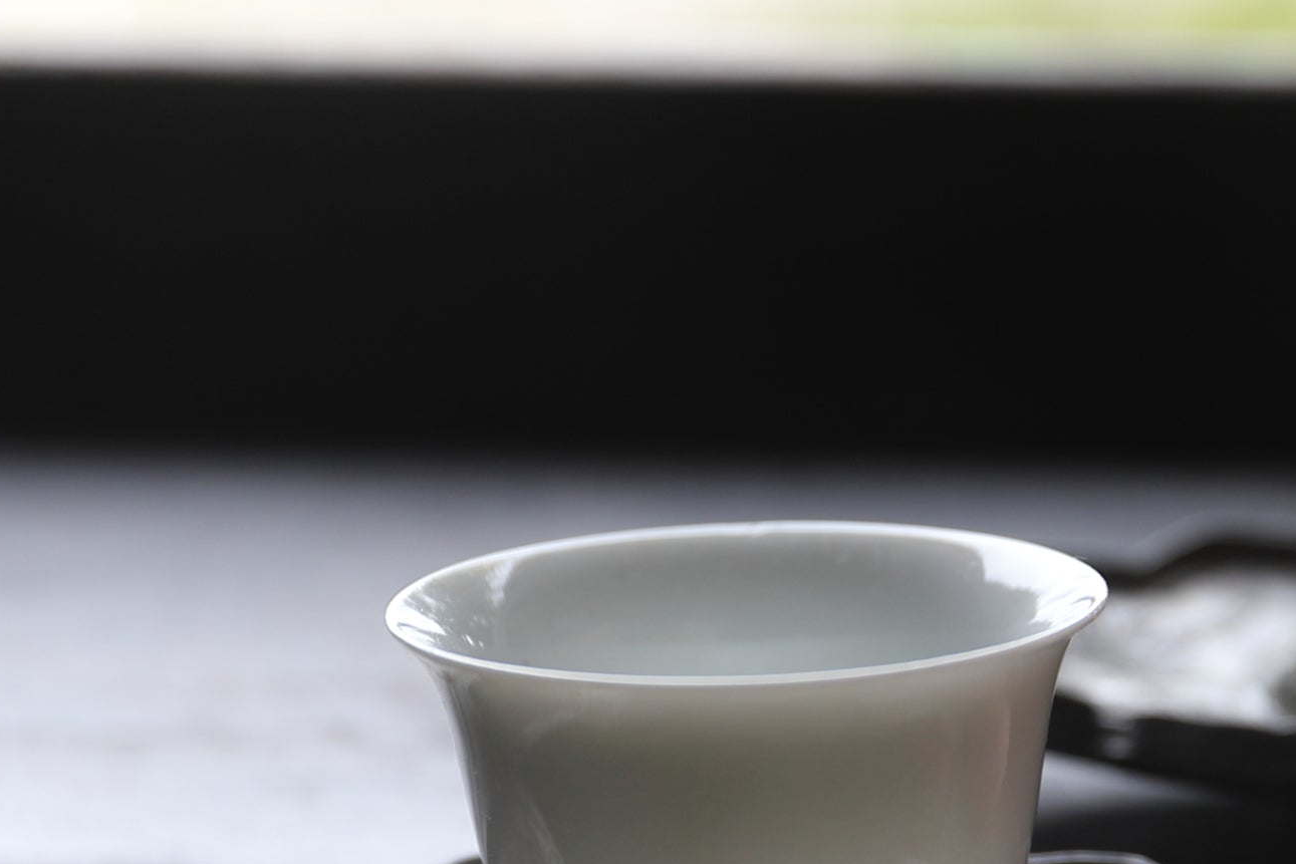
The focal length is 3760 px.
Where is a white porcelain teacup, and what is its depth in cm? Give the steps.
Position in the image: (751, 763)
Edges: (468, 769), (1035, 763)
Size in pixels = sqrt((1035 - 468)^2 + (769 - 763)^2) = 567 px
Real size: about 4.4 cm
Distance from the camera = focal length * real size / size in pixels = 3760 * 4.4 / 567 = 29.2 cm
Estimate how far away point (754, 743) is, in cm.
28.6
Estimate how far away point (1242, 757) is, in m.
0.371
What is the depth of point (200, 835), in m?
0.391
